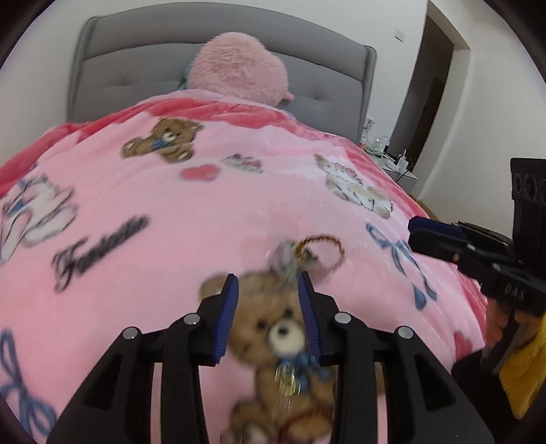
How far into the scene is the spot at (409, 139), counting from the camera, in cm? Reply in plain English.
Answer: The range from the camera to the spot at (409, 139) is 316.6 cm.
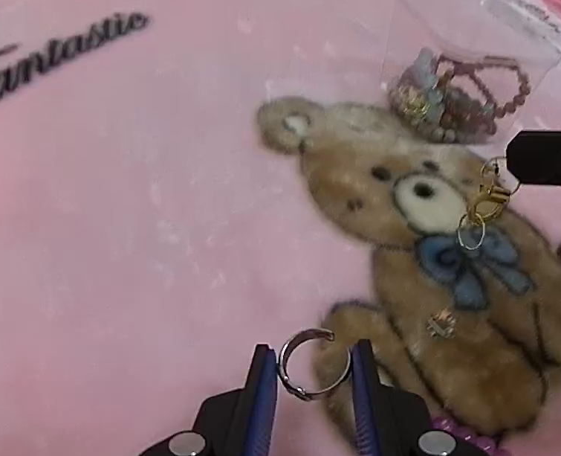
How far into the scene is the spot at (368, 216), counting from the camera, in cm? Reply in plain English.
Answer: The range from the camera to the spot at (368, 216) is 20.8 cm.
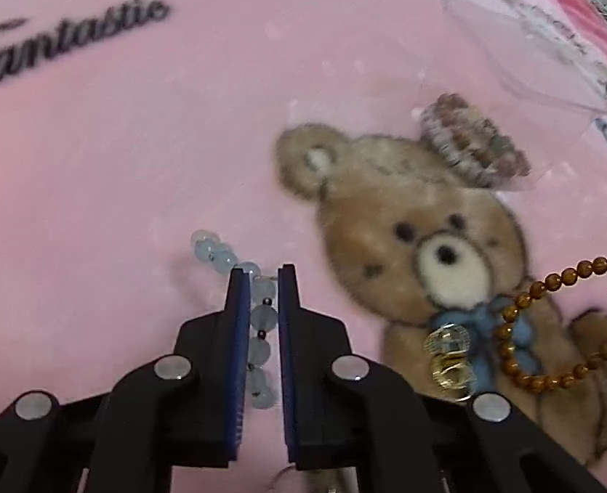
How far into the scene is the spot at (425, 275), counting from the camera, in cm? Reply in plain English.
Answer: The range from the camera to the spot at (425, 275) is 19.6 cm.
